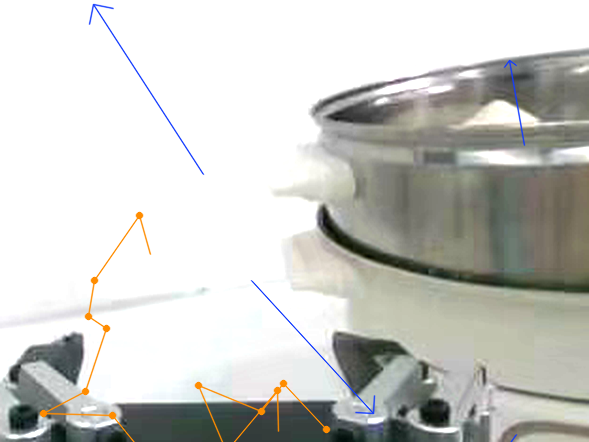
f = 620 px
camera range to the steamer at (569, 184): 27 cm
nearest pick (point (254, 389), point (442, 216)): point (442, 216)
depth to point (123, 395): 51 cm
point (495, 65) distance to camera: 50 cm
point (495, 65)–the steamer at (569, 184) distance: 26 cm
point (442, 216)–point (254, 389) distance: 27 cm
